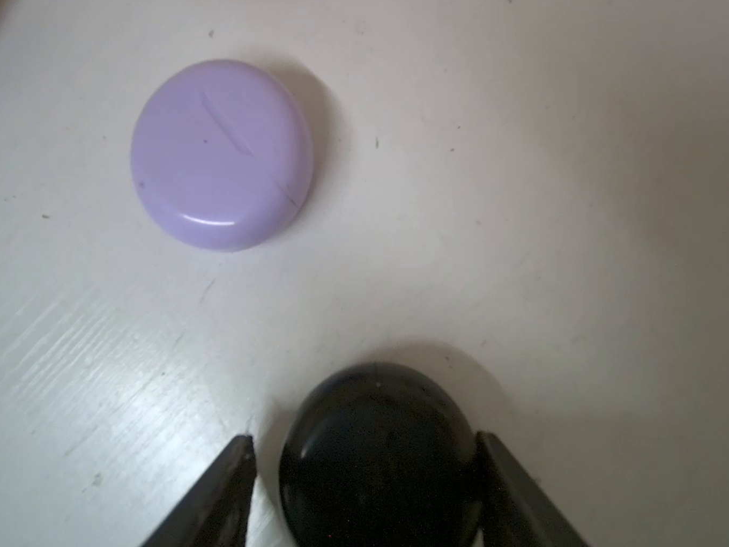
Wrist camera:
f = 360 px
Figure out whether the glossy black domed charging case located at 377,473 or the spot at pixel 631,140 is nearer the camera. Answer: glossy black domed charging case located at 377,473
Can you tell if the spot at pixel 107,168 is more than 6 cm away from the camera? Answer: yes
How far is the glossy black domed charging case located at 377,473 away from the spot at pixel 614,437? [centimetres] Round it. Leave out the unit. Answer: 7
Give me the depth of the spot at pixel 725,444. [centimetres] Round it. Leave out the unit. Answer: 10
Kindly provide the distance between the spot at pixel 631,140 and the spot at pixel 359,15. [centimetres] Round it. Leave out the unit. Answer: 9
